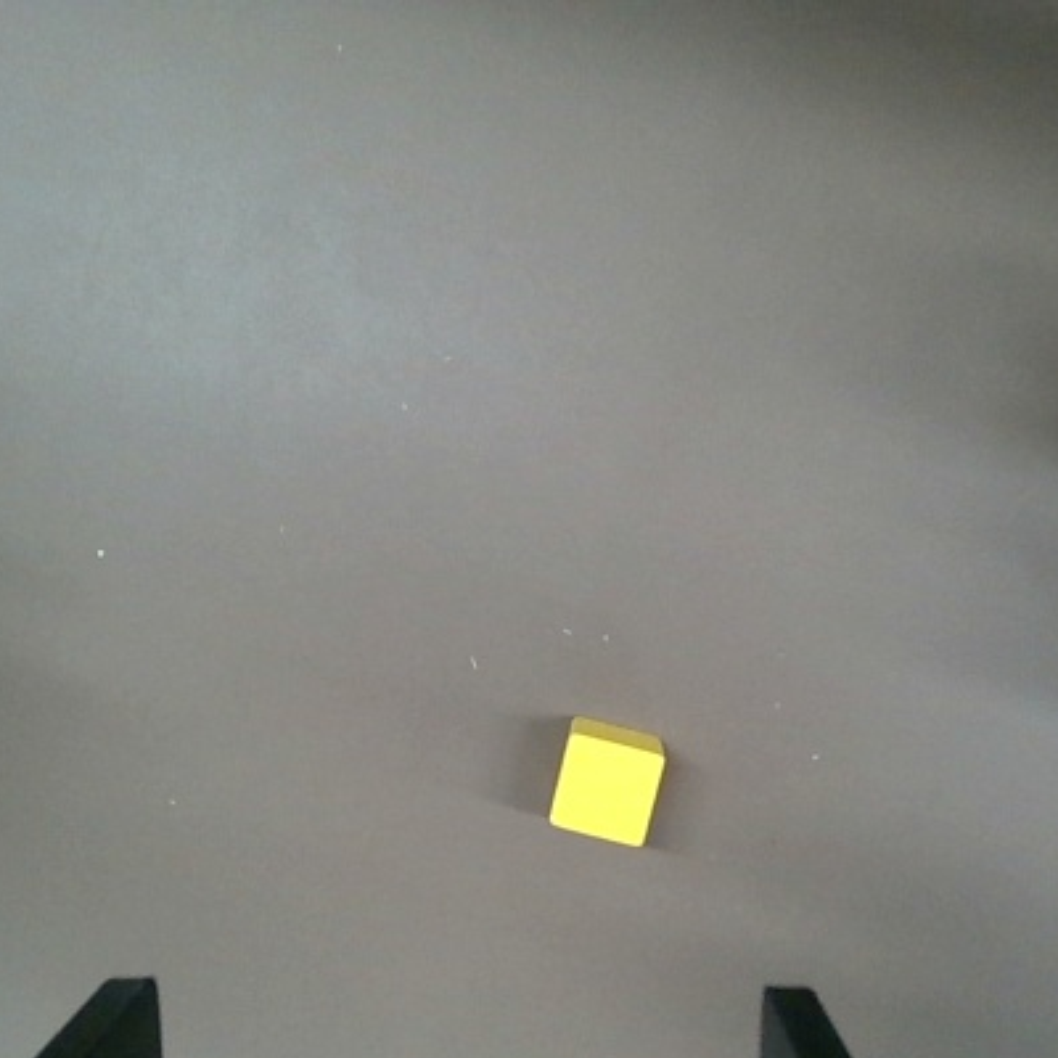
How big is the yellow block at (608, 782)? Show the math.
True span ≈ 5.7 cm
Edges: (595, 835), (622, 727)
Apparent span = √((622 − 595)² + (835 − 727)²) = 111 px
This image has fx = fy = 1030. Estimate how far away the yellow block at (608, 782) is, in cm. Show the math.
Depth = focal length × true span ÷ apparent span = 1030 × 5.7 ÷ 111 = 52.9 cm
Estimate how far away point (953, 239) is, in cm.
51.7
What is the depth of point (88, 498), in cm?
57.0
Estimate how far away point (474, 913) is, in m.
0.581
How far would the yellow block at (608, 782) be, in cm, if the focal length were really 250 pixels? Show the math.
Depth = focal length × true span ÷ apparent span = 250 × 5.7 ÷ 111 = 12.8 cm
